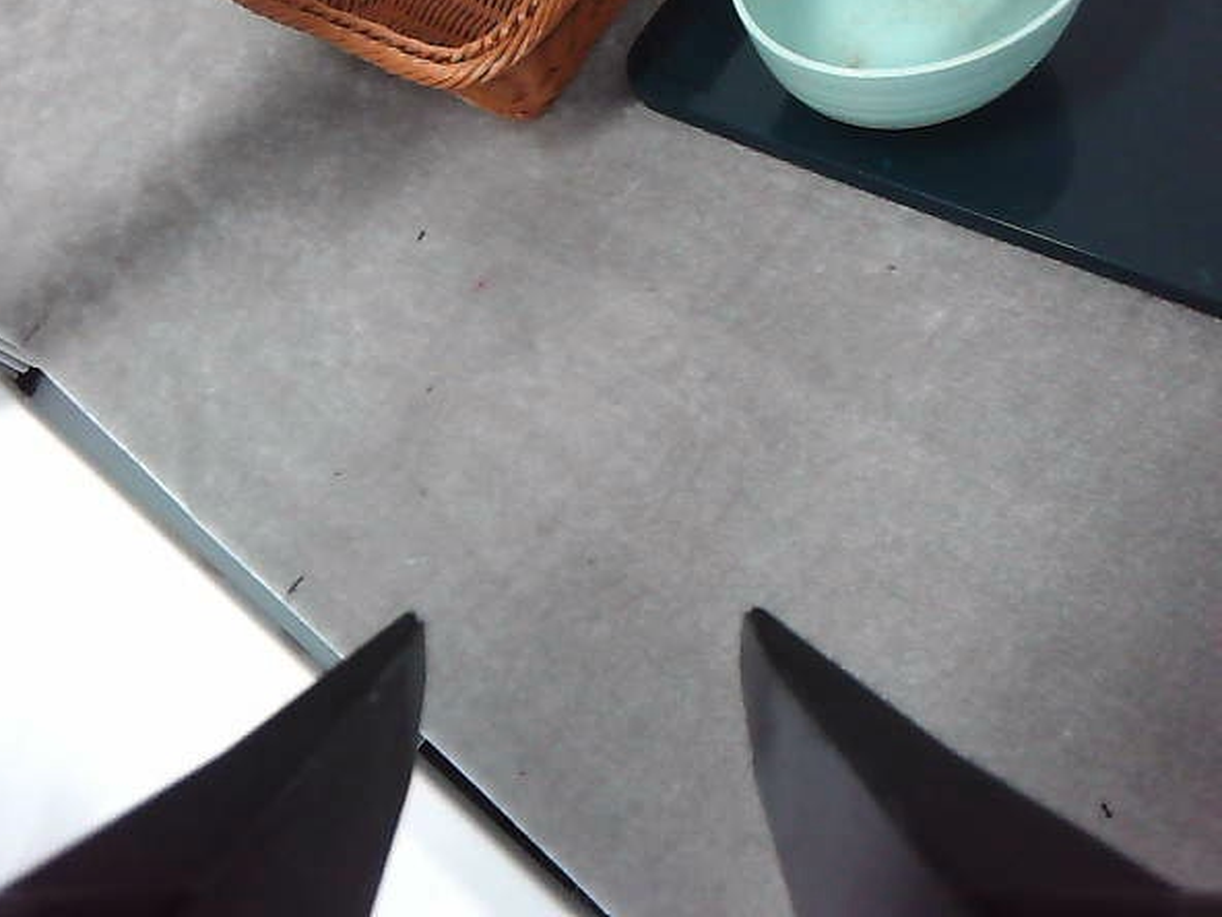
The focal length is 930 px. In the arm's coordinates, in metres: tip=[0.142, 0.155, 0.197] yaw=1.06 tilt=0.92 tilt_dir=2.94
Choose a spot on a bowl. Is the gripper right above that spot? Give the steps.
Bowl: at (894, 27)
Spot straight below the gripper: (802, 794)
Error right in the picture ≈ 0.065 m
Error up in the picture ≈ 0.274 m
Picture right, in the arm's axes = (cos(yaw), sin(yaw)) = (cos(1.06), sin(1.06)) = (0.489, 0.872)
Picture up, in the arm's axes = (-sin(yaw), cos(yaw)) = (-0.872, 0.489)
Move = error right × picture right + error up × picture up = 0.065 × (0.489, 0.872) + 0.274 × (-0.872, 0.489) = (-0.207, 0.191) m
Target = tip + move = (0.142, 0.155) + (-0.207, 0.191) = (-0.065, 0.346) m
Length of the move = √((-0.207)² + 0.191²) = 0.282 m
Lined up (within 0.02 m)? 0.282 ≥ 0.02, so no
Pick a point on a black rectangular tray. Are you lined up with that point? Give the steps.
Black rectangular tray: at (1086, 168)
Spot straight below the gripper: (802, 794)
Error right in the picture ≈ 0.117 m
Error up in the picture ≈ 0.195 m
Picture right, in the arm's axes = (cos(yaw), sin(yaw)) = (cos(1.06), sin(1.06)) = (0.489, 0.872)
Picture up, in the arm's axes = (-sin(yaw), cos(yaw)) = (-0.872, 0.489)
Move = error right × picture right + error up × picture up = 0.117 × (0.489, 0.872) + 0.195 × (-0.872, 0.489) = (-0.113, 0.197) m
Target = tip + move = (0.142, 0.155) + (-0.113, 0.197) = (0.029, 0.352) m
Length of the move = √((-0.113)² + 0.197²) = 0.227 m
Lined up (within 0.02 m)? 0.227 ≥ 0.02, so no
